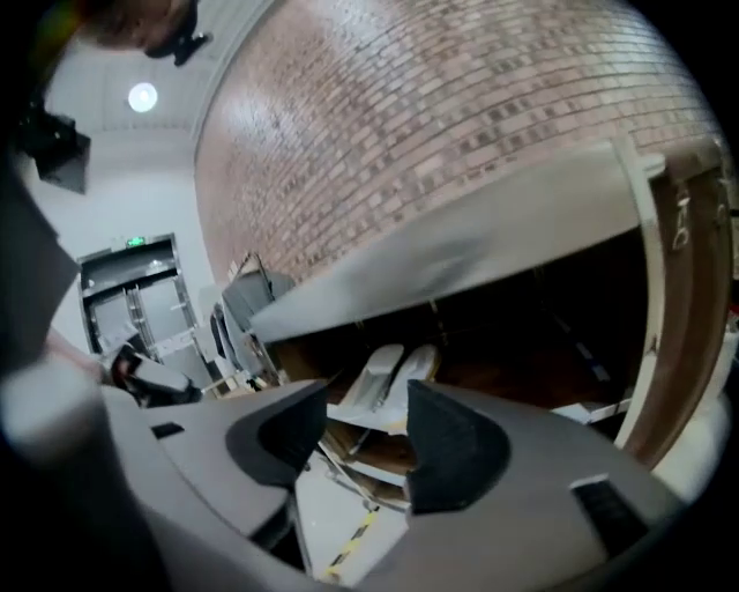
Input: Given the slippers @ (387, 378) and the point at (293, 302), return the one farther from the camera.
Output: the slippers @ (387, 378)
